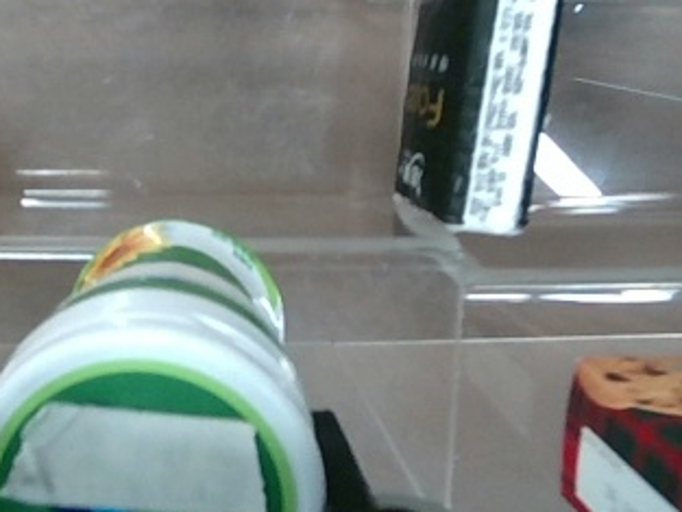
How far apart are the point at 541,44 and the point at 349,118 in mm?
129

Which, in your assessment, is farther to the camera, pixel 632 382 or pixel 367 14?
pixel 367 14

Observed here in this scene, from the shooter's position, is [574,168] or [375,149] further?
[574,168]

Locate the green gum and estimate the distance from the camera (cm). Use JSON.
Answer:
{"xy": [140, 493], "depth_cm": 12.2}

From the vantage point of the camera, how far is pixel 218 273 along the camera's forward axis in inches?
6.75

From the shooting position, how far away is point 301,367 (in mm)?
274

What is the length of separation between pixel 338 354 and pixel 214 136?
118mm

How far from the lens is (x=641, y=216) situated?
1.325 feet

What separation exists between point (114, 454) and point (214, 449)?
0.047ft

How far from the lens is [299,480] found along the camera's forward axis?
0.414 ft

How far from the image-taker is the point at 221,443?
12.3cm

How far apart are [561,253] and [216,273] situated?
0.221 meters

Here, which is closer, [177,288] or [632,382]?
[177,288]

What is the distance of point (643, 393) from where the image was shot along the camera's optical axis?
0.232 metres

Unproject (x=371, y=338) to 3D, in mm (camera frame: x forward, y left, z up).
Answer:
(271, -9, -25)

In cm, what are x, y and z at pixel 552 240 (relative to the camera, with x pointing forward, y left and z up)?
(37.4, -8.8, 0.8)

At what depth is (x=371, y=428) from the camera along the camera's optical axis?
276 mm

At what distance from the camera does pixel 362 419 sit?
0.907 feet
